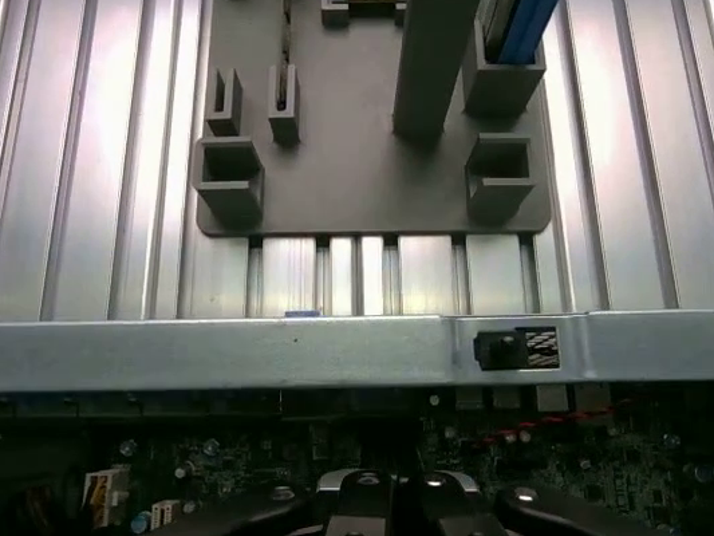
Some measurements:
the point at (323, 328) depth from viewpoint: 4.9 in
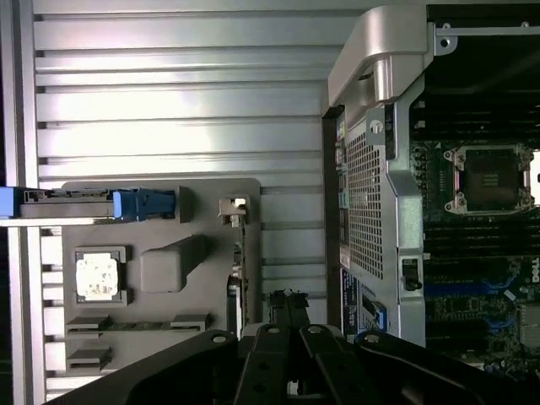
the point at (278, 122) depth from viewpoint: 14.7 in
